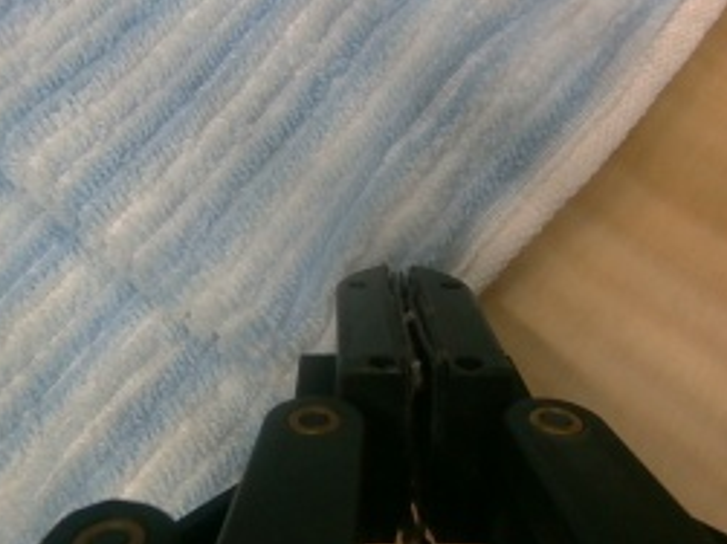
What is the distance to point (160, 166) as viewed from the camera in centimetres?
11.0

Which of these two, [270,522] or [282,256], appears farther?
[282,256]

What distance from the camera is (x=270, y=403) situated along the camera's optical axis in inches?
3.78

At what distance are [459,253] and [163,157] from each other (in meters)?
0.054

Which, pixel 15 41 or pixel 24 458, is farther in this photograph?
pixel 15 41

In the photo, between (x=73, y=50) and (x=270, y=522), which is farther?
(x=73, y=50)

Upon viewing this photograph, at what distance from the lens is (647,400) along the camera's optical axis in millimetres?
116

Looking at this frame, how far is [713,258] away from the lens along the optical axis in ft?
0.404

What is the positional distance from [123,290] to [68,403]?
0.020 metres

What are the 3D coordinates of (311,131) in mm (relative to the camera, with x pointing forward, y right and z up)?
(112, -9, 25)

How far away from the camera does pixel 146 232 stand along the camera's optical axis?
0.347 ft

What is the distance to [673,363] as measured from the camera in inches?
4.65

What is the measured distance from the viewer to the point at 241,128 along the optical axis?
112mm

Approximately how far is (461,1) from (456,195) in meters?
0.038

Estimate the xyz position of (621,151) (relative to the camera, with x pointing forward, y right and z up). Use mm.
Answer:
(128, 51, 24)

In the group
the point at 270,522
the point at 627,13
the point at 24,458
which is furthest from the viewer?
the point at 627,13

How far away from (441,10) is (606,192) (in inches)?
1.86

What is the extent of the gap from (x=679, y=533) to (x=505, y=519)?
0.90 inches

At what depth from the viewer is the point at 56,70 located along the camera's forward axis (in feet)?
0.404

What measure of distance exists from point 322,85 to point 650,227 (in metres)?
0.068

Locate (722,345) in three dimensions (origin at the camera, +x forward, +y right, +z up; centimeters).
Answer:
(11.9, 6.6, -1.4)

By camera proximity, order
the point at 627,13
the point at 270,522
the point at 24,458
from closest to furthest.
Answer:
the point at 270,522, the point at 24,458, the point at 627,13

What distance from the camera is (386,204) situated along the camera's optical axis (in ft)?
0.352
